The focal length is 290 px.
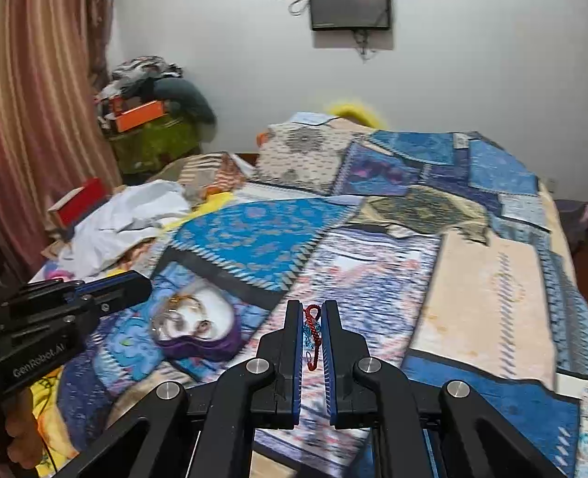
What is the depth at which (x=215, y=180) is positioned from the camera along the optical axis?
107.1 centimetres

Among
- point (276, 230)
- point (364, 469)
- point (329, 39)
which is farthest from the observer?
point (329, 39)

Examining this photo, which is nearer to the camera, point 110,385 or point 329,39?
point 110,385

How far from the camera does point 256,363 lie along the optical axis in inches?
3.11

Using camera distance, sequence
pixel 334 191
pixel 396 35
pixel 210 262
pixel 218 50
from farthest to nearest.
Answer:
pixel 218 50 → pixel 396 35 → pixel 334 191 → pixel 210 262

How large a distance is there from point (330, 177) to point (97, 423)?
2.099ft

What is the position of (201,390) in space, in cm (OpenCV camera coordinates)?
(-2.7, 4.3, 7.1)

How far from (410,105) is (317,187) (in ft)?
3.291

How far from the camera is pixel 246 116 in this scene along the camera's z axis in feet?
5.342

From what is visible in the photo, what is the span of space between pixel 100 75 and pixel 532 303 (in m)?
2.454

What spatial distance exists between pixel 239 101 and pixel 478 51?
1374 mm

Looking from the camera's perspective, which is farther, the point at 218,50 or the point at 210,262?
the point at 218,50

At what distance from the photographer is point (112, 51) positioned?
1491 millimetres

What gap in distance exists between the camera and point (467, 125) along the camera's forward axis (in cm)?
120.8

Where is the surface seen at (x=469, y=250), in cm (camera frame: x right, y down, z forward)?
(23.2, 1.5, 32.9)

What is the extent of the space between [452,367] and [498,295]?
0.137 metres

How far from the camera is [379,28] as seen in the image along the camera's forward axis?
1.029 m

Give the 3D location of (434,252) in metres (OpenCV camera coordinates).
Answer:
(0.167, 0.016, 0.313)

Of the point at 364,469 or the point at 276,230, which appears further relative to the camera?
the point at 276,230

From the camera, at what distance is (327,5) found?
3.372 ft

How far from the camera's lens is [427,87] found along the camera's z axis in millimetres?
1177

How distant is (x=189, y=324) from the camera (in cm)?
28.7

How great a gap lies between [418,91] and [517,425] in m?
1.471
